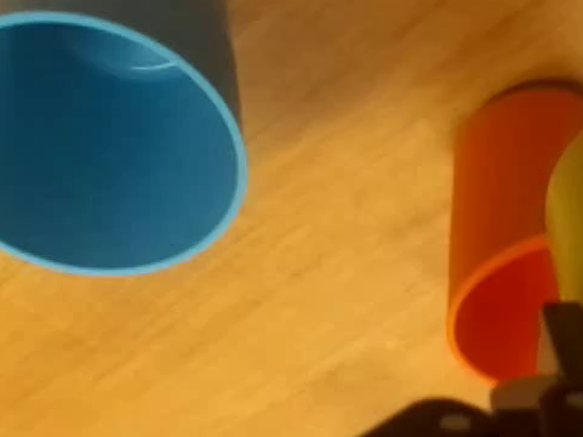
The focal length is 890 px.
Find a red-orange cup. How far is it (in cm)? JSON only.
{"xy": [504, 170], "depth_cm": 26.1}
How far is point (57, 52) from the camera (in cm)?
27.4
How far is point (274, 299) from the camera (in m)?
0.371
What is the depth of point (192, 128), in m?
0.266
